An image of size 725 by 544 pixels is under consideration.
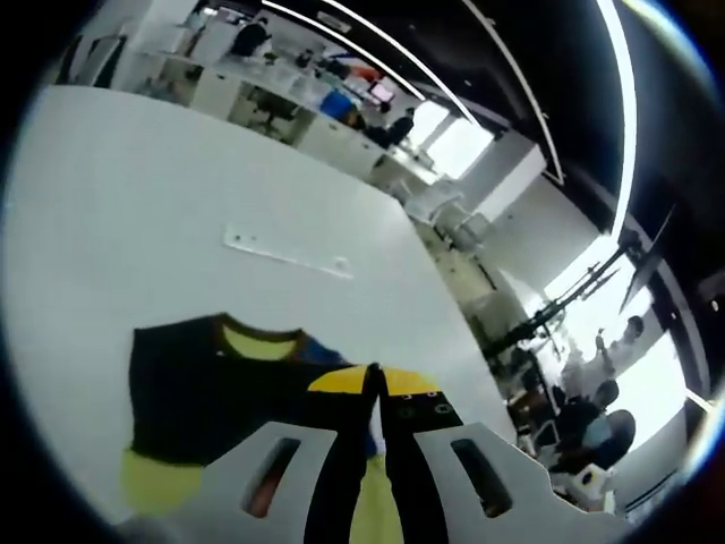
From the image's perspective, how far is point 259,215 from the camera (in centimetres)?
46.7

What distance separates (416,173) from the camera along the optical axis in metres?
2.756

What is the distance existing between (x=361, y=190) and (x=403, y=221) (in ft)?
0.742

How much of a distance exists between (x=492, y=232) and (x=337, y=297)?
12.066 feet

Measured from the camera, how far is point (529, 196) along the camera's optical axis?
13.663ft

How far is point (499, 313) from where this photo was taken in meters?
2.052

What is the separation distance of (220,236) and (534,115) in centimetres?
428.7

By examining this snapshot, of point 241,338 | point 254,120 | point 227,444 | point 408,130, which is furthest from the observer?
point 408,130

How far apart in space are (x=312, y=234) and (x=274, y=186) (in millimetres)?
182

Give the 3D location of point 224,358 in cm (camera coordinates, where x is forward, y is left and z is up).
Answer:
(24.2, 18.4, -11.7)

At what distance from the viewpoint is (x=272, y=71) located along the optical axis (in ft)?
4.653

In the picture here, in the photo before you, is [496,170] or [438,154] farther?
[438,154]

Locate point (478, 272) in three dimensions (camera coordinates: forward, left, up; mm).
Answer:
(4628, -2180, -153)

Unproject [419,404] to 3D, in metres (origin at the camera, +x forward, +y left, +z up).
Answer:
(0.074, -0.017, -0.049)

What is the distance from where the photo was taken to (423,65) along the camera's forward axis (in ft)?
12.421

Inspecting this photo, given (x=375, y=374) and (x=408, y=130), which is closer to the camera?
(x=375, y=374)

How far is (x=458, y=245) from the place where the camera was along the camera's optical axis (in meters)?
3.446

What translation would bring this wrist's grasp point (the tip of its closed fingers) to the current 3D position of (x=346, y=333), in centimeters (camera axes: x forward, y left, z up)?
(28.9, 4.5, -7.1)

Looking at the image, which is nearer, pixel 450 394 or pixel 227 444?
pixel 227 444

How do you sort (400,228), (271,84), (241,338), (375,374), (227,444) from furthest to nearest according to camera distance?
(271,84), (400,228), (241,338), (227,444), (375,374)

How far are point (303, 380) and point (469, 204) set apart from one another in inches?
170.28

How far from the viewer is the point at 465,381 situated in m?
0.532

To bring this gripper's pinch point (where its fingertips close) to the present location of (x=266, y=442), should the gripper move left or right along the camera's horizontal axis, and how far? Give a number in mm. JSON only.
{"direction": "left", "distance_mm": 27}

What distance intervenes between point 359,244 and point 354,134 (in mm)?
1844

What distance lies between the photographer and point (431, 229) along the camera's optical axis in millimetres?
4333

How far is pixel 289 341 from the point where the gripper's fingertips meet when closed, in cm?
24.2

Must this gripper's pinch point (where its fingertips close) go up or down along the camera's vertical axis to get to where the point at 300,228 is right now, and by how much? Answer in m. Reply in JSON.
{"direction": "up", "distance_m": 0.135}
